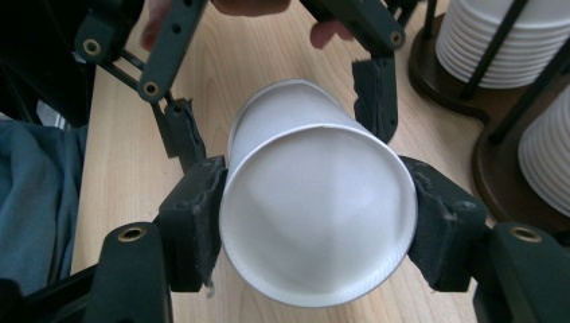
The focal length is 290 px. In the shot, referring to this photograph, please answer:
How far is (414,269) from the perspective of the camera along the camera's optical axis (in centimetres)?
16.9

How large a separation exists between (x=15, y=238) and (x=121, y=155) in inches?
3.57

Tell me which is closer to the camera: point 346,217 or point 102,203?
point 346,217

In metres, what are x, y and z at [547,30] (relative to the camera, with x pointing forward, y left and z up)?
(0.159, -0.144, 0.071)

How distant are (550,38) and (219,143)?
22.3 centimetres

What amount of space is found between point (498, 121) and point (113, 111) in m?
0.320

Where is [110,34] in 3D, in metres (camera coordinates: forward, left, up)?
(0.104, 0.062, 0.045)

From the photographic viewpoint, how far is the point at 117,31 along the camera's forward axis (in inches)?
4.15

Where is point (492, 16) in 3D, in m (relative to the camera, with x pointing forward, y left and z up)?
(0.164, -0.118, 0.082)

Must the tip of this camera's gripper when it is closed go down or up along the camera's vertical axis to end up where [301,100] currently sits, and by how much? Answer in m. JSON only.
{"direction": "up", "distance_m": 0.026}

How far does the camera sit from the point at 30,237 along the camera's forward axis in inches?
8.17

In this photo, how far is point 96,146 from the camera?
26.5 centimetres

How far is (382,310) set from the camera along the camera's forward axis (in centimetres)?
16.3

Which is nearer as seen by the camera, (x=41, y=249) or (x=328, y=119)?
(x=328, y=119)

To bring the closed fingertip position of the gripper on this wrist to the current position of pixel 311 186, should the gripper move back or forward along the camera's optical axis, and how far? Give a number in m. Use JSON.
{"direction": "back", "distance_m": 0.038}

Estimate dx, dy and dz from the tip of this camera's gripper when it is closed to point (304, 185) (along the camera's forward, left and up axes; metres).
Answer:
(-0.038, 0.004, 0.001)

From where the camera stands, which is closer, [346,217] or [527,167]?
[346,217]

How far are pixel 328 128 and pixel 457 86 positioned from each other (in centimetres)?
18.5

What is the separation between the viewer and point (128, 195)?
9.18 inches

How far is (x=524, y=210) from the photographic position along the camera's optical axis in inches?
6.41

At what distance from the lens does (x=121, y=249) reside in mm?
60

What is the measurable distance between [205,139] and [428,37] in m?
0.198

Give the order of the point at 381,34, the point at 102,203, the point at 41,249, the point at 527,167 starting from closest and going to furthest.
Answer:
the point at 381,34 < the point at 527,167 < the point at 41,249 < the point at 102,203

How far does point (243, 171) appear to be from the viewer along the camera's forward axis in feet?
0.239

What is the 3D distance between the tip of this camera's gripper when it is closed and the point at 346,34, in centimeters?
8.2

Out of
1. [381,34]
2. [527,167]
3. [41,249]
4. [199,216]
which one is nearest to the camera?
[199,216]
